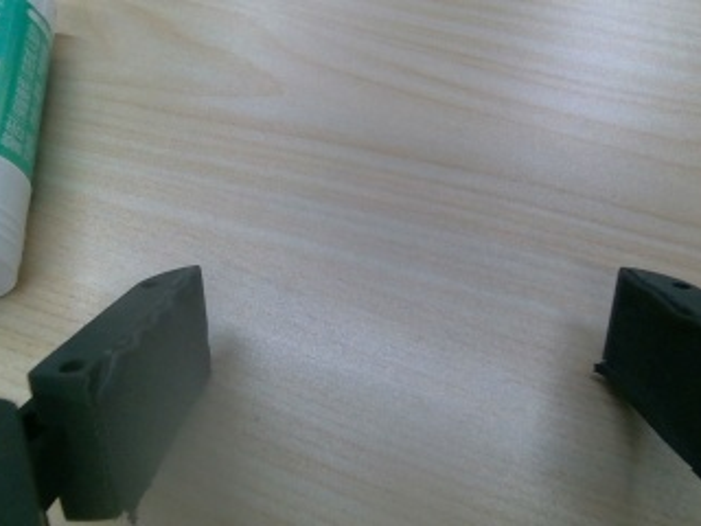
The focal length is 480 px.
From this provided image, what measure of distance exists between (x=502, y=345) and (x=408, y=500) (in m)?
0.040

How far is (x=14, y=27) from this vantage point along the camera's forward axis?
126mm

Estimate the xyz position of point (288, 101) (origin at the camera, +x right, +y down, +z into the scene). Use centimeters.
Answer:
(-1.8, -4.8, 14.2)

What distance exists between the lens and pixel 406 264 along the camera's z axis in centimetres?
11.8

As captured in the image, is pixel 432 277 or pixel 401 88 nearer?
pixel 432 277

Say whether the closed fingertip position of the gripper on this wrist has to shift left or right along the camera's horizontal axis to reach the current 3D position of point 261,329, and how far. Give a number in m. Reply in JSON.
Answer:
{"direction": "left", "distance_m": 0.033}

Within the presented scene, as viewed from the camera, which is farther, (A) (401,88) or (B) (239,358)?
(A) (401,88)

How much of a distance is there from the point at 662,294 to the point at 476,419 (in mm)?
45

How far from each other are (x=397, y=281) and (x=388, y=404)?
0.097 ft

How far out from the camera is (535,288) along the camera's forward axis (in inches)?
4.55

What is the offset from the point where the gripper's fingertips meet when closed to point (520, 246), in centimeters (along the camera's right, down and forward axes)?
(3.1, -1.1, 0.9)

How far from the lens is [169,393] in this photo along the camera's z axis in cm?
7.7

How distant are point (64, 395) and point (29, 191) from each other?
0.081 metres

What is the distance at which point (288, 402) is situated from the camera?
0.103 metres

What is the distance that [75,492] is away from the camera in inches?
2.46

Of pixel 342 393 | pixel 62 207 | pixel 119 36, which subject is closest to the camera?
pixel 342 393

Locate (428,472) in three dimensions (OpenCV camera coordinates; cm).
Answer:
(1.6, 4.3, 9.7)

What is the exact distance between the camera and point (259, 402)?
0.339ft

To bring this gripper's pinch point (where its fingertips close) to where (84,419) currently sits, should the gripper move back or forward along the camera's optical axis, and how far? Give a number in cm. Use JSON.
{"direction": "back", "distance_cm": 5.3}

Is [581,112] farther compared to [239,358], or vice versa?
[581,112]

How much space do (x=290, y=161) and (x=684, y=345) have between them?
0.100m

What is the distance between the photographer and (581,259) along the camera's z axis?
0.390ft

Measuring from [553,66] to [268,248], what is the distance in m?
0.108

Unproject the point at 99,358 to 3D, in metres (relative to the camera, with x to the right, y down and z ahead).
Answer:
(-0.032, 0.012, 0.061)

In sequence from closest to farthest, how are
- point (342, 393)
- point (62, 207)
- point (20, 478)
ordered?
1. point (20, 478)
2. point (342, 393)
3. point (62, 207)

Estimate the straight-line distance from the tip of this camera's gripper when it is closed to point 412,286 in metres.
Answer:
0.005

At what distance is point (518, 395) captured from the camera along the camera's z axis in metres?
0.103
